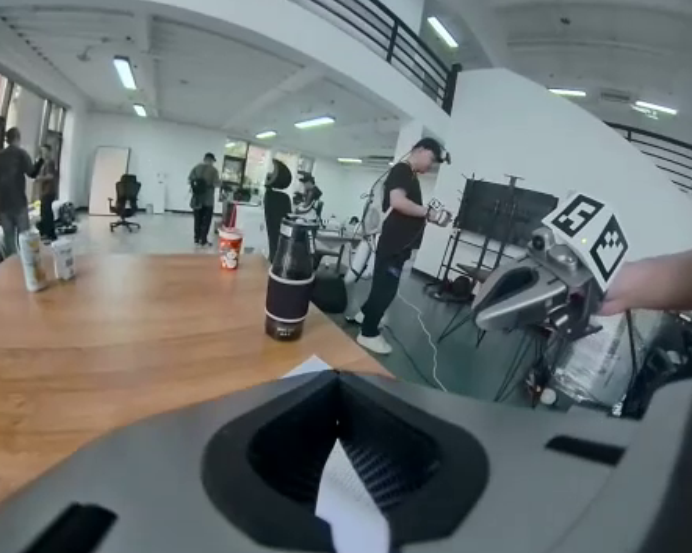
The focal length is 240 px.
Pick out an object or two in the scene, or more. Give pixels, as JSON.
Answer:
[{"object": "book", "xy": [309, 368]}]

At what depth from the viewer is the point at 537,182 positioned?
2476 millimetres

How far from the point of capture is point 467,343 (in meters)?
2.198

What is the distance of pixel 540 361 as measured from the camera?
163.4 cm

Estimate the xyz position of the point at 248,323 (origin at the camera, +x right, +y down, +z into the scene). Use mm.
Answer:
(-222, 111, 512)

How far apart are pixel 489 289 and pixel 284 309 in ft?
1.151

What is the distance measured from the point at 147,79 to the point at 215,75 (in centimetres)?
133.6

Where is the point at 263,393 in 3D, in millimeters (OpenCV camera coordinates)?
(-32, 47, 86)

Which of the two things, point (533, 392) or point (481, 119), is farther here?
point (481, 119)

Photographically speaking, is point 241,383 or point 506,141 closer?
point 241,383

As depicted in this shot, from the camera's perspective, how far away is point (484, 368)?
1.843 meters

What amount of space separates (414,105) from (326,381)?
374.4 cm

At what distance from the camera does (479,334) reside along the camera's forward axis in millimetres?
2378

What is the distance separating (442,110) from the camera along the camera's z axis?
3142 mm

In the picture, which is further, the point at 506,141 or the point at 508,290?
the point at 506,141

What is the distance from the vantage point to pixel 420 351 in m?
1.964

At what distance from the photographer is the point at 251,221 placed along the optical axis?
3748 mm

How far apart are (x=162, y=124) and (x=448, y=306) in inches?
295.28
